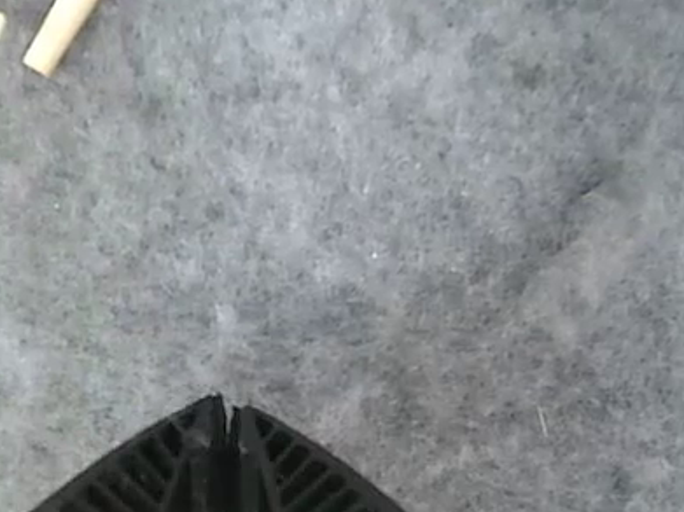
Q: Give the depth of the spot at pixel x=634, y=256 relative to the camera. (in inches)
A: Around 6.0 in.
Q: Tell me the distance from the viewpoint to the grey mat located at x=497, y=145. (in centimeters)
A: About 14.8 cm from the camera.
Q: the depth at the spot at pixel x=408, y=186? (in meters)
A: That's 0.144 m.
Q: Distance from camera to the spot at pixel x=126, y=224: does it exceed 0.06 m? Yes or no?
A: yes
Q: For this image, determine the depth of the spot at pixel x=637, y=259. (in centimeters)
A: About 15.4 cm.
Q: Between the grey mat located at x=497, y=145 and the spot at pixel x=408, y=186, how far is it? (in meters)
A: Roughly 0.018 m in a straight line.
